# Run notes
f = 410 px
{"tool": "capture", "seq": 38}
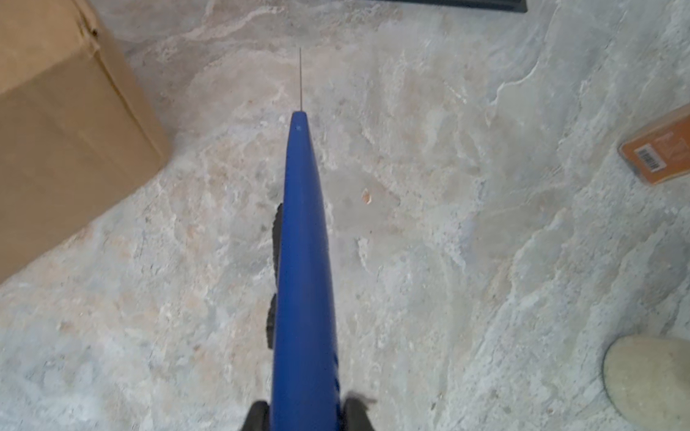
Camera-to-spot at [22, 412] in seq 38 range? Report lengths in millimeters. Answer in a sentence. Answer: The spot at [22, 412] in seq 38 appears at a camera distance of 259 millimetres.
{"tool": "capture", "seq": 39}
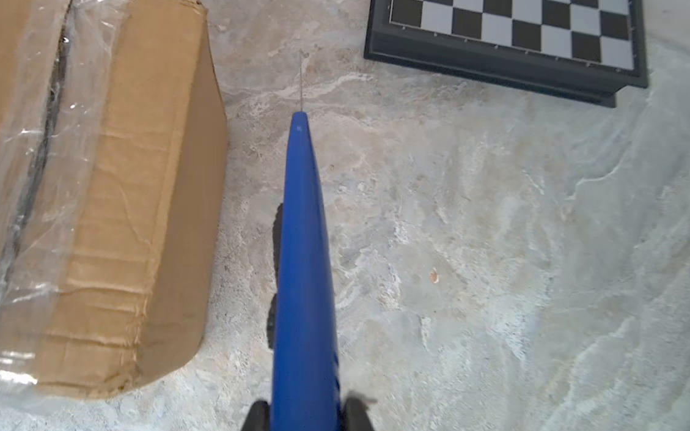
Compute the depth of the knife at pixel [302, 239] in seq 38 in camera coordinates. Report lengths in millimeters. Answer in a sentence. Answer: Relative to the camera, the knife at pixel [302, 239] in seq 38 sits at a depth of 99 millimetres.
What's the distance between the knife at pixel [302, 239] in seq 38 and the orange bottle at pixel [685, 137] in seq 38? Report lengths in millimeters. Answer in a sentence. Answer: The knife at pixel [302, 239] in seq 38 and the orange bottle at pixel [685, 137] in seq 38 sit about 370 millimetres from each other.
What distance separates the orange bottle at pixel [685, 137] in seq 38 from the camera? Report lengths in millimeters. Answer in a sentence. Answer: The orange bottle at pixel [685, 137] in seq 38 lies at roughly 346 millimetres from the camera.
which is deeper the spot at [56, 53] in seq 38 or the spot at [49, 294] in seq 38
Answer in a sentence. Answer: Measured from the camera, the farther of the spot at [56, 53] in seq 38 and the spot at [49, 294] in seq 38 is the spot at [49, 294] in seq 38.
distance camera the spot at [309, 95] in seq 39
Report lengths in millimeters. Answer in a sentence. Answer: The camera sees the spot at [309, 95] in seq 39 at a depth of 375 millimetres.
